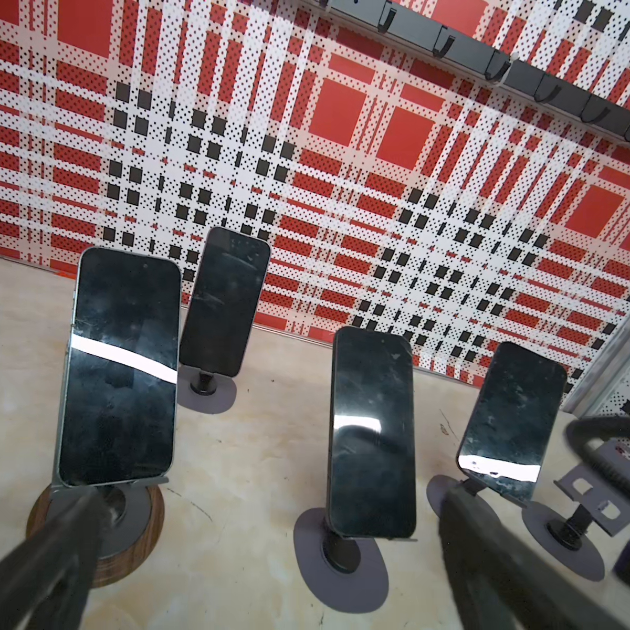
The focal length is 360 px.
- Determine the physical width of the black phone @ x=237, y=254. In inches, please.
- about 3 inches
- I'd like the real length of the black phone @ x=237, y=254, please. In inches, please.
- about 6 inches
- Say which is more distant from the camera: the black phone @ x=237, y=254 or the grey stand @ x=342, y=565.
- the black phone
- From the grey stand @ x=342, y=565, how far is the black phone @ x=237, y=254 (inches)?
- about 11 inches
